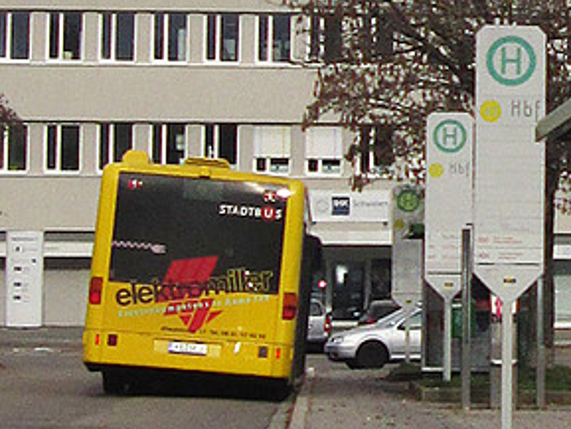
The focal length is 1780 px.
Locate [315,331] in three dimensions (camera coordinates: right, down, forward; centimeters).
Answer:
(79, 309, 4743)

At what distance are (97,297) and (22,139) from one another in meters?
38.2

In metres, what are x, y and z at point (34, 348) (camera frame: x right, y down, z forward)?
(-6.43, 3.46, 46.55)

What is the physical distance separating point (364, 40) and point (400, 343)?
42.8 ft

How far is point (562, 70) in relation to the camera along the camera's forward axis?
2581 centimetres

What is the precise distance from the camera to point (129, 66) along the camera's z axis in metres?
60.3

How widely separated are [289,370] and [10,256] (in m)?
38.7

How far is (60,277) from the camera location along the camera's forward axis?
2426 inches

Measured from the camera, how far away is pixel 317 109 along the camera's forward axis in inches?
1041

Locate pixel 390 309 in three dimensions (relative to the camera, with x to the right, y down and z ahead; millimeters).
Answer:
(2642, 2396, 45021)

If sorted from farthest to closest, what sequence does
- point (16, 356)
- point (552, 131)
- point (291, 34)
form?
point (291, 34) > point (16, 356) > point (552, 131)

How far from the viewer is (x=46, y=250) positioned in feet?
200

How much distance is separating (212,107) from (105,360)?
37.1m

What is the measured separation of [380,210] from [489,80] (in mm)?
43494

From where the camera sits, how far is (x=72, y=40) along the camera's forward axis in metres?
60.7

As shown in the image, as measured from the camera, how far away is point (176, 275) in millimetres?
23152

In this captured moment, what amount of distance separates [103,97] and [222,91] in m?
3.94

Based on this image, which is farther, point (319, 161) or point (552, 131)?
point (319, 161)

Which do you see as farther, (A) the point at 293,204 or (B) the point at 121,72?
(B) the point at 121,72

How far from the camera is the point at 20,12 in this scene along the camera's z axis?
61014mm

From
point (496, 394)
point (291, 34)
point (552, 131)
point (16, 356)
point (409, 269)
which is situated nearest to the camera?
point (552, 131)

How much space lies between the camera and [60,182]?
6066 centimetres

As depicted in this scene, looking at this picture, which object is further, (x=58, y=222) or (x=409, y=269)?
(x=58, y=222)
